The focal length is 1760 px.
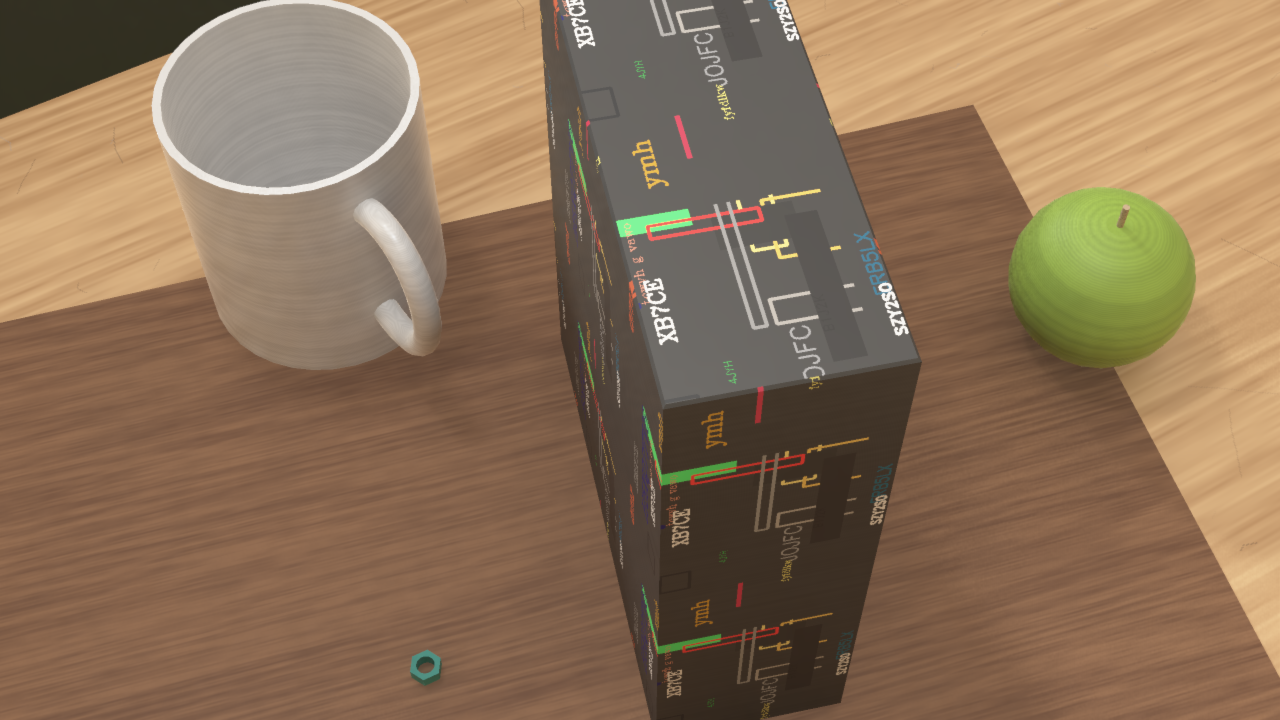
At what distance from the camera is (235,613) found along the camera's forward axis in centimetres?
60.5

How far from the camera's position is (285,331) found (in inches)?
25.28

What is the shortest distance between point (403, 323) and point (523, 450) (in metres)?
0.064

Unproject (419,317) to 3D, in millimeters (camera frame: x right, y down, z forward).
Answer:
(-75, -14, 599)

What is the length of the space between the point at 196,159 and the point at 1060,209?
0.316m

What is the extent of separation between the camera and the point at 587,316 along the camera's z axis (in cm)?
55.0

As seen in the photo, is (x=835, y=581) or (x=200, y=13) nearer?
(x=835, y=581)

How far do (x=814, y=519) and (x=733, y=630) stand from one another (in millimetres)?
63

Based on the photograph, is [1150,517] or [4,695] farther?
[1150,517]

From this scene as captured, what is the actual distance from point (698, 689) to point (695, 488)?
0.418 ft

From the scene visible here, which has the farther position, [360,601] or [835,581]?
[360,601]

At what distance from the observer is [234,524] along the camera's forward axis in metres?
0.624

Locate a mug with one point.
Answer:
(296, 128)

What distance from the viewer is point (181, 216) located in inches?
27.79

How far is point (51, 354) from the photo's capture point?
0.666 meters

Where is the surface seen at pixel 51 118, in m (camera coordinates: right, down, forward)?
(-0.247, -0.101, 0.735)

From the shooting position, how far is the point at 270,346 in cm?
65.4

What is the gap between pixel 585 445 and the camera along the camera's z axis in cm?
64.3
